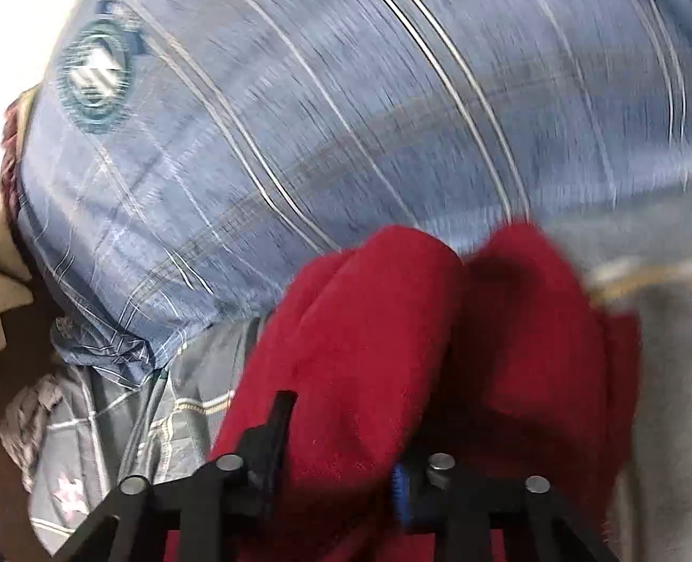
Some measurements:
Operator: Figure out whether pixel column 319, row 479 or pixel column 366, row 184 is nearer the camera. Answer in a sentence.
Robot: Pixel column 319, row 479 is nearer.
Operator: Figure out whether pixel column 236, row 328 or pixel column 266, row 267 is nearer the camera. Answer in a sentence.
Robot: Pixel column 266, row 267 is nearer.
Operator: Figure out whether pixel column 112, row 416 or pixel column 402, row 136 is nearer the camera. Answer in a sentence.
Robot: Pixel column 402, row 136 is nearer.
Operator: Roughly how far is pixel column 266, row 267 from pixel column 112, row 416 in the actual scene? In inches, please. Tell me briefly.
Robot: Approximately 14.9 inches.
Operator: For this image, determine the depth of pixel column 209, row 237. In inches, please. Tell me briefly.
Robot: 10.8 inches, roughly.
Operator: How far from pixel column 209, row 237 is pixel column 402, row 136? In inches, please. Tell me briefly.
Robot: Estimated: 7.4 inches.
